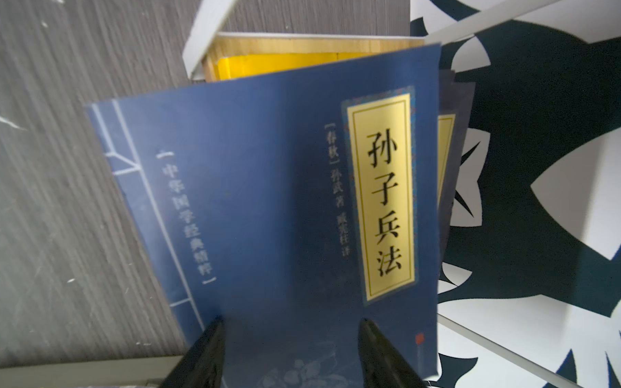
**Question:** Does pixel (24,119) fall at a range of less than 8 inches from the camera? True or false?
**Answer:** True.

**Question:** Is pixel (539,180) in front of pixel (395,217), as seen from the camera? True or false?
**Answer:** False.

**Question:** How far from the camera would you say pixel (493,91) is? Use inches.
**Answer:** Roughly 10.3 inches.

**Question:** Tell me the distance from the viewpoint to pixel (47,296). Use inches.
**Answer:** Roughly 4.4 inches.

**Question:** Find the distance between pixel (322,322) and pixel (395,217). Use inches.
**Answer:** Roughly 2.2 inches.

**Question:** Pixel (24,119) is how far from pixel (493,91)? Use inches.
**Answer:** Roughly 14.6 inches.

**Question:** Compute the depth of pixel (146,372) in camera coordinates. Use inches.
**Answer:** Roughly 5.8 inches.

